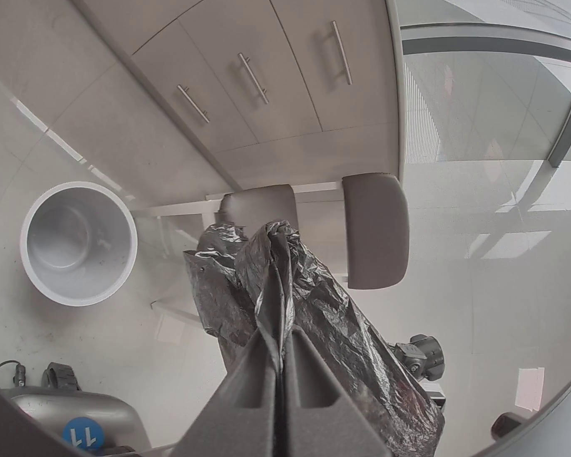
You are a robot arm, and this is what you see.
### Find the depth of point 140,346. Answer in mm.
625

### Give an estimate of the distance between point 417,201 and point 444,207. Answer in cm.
17.0

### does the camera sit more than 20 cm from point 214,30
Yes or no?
Yes.

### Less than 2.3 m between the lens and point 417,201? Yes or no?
Yes.

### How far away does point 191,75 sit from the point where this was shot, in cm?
48.7

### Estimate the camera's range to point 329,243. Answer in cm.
130.5

